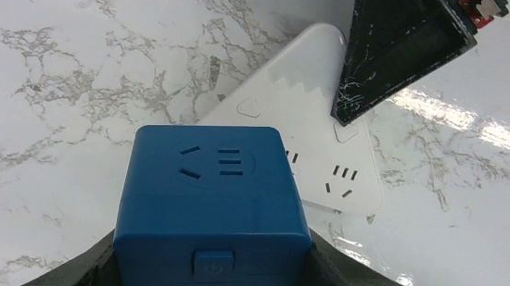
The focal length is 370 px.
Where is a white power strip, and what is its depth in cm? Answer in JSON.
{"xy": [288, 94], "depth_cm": 23.5}
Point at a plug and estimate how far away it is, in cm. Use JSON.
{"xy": [214, 242], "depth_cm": 10.6}
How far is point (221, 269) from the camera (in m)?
0.111
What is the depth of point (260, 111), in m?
0.242
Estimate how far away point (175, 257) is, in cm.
10.9
